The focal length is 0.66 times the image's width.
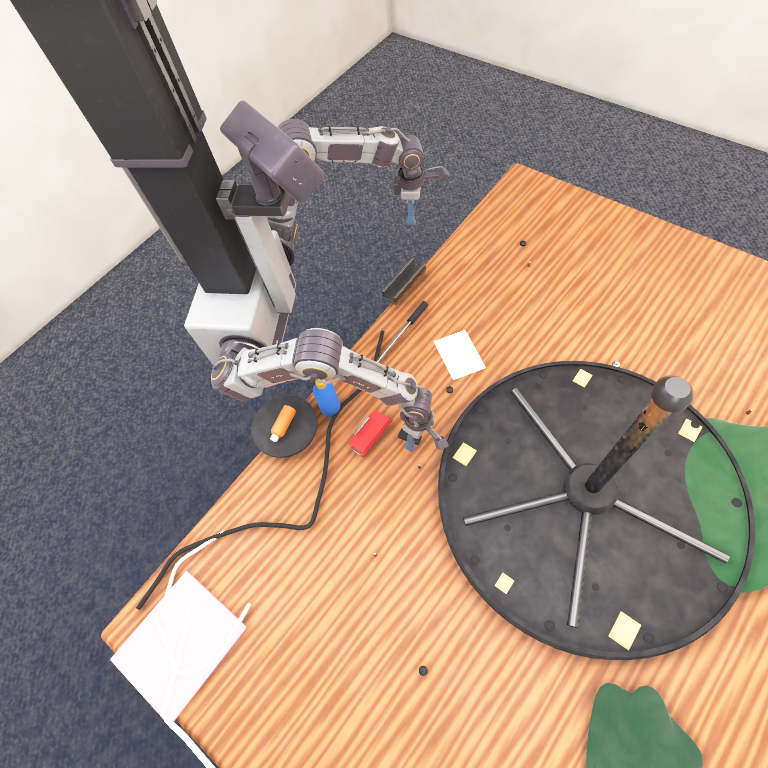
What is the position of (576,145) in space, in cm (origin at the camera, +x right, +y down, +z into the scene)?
(108.4, -134.3, 292.6)

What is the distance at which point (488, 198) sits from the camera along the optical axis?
1.769m

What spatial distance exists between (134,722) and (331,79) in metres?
3.578

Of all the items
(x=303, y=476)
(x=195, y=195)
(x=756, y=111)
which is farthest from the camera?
(x=756, y=111)

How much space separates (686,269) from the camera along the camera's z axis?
5.103 feet

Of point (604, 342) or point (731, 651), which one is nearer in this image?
point (731, 651)

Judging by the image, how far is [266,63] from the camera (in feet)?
9.620

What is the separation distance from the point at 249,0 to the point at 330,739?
318.1 cm

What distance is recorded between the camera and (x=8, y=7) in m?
1.908

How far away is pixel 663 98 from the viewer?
2883 millimetres

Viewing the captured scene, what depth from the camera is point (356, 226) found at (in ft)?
9.123

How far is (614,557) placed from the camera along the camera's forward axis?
45.90 inches

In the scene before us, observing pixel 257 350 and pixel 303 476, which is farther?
pixel 303 476

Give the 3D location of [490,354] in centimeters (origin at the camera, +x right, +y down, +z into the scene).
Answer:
(30.3, -8.4, 147.7)

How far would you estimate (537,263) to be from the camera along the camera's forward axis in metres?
1.617

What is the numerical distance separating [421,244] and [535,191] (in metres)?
0.971

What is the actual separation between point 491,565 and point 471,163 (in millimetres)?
2425

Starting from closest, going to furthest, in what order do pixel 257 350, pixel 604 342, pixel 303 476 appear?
pixel 257 350, pixel 303 476, pixel 604 342

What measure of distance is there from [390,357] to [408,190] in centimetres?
45.5

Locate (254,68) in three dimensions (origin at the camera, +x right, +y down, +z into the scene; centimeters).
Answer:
(-71.9, -175.2, 288.5)

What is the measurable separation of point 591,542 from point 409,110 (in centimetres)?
289.8

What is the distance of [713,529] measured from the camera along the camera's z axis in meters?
1.174
